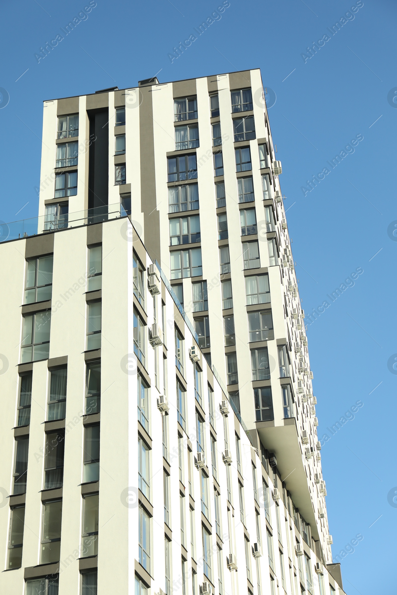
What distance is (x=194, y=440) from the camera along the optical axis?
4675 cm

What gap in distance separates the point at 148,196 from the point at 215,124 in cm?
964

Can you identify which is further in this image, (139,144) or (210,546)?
(139,144)

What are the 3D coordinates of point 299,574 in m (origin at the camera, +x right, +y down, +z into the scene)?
(8.70, 23.97, 68.81)

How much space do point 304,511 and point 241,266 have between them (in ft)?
82.2

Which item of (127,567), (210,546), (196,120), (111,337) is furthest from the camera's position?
(196,120)

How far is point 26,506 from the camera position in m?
35.5

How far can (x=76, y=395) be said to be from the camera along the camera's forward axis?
37466mm

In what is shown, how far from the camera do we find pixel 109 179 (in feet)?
252

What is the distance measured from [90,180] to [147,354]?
40.1 metres

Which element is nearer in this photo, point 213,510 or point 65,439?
point 65,439

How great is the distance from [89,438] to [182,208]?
40204 mm

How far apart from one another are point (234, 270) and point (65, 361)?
106 ft

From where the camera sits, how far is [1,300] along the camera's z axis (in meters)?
41.7

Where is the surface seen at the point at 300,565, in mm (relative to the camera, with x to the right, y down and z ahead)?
(8975, 23635, 70119)

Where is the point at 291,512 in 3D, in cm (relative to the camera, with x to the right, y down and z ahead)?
(834, 1936, 7162)

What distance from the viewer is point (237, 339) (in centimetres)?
6581

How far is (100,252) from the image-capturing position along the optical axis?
41.4m

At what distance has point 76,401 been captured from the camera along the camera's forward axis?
3728 centimetres

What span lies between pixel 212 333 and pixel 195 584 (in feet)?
91.7

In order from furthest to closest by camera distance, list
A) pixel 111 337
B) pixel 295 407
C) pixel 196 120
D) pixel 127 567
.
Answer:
pixel 196 120 > pixel 295 407 > pixel 111 337 > pixel 127 567

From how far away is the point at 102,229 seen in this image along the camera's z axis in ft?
137

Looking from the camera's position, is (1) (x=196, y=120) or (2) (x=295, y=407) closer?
(2) (x=295, y=407)
